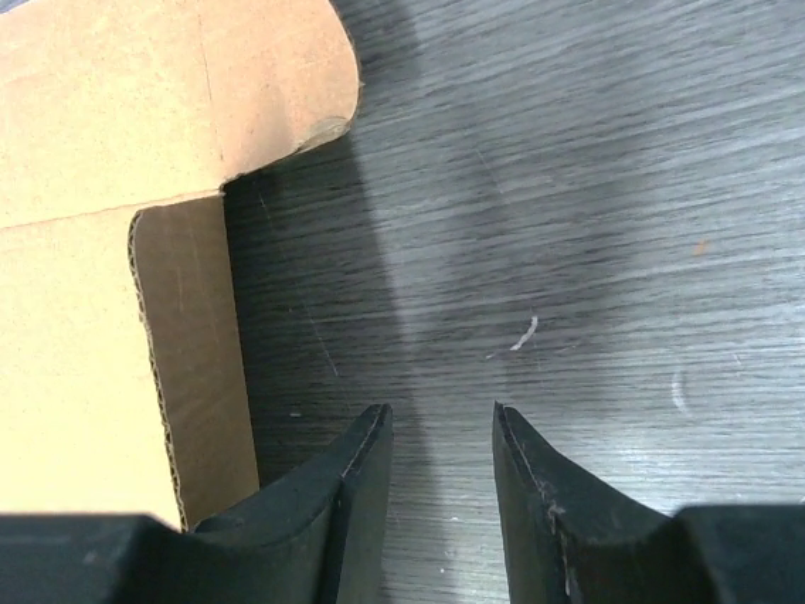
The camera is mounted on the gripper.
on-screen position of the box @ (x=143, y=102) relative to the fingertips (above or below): above
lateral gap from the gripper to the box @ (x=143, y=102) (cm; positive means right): -8.3
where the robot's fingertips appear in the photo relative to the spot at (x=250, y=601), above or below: above
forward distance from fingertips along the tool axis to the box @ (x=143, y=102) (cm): 7.0
